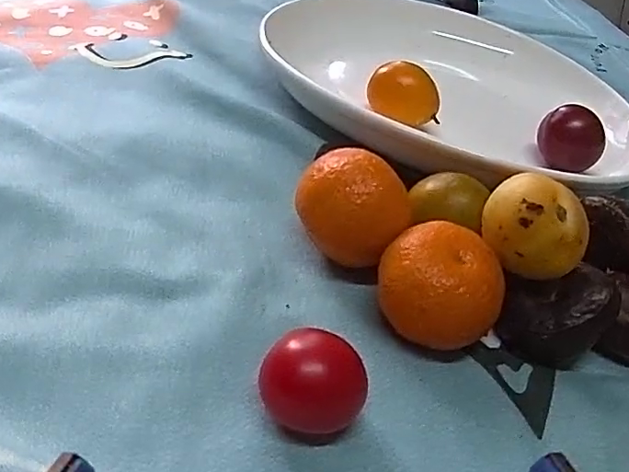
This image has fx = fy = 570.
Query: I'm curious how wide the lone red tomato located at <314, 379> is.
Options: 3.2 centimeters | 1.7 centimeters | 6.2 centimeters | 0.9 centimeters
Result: 3.2 centimeters
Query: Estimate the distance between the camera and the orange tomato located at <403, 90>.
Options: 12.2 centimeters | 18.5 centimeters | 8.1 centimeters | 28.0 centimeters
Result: 28.0 centimeters
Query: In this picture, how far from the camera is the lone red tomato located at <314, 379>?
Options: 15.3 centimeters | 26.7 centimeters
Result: 15.3 centimeters
